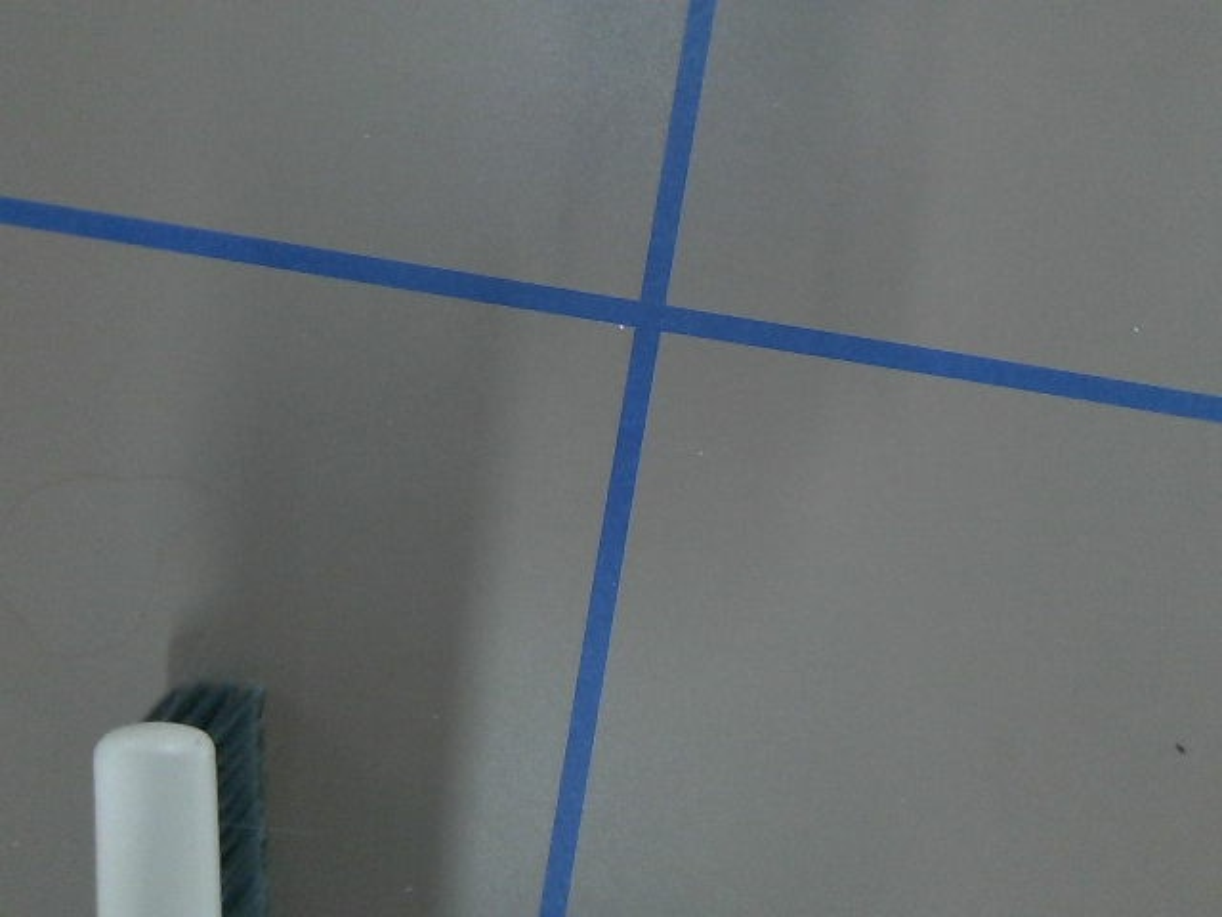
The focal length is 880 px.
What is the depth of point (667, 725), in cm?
33.6
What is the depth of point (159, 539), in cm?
33.1
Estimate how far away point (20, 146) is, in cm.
32.7
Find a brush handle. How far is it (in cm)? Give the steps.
Position in the image: (155, 768)
Edges: (95, 821), (215, 818)
Span in pixels = sqrt((215 - 95)^2 + (821 - 818)^2) = 120 px
Actual span ≈ 3.6 cm
Depth = focal length * actual span / span in pixels = 880 * 3.6 / 120 = 26.4 cm
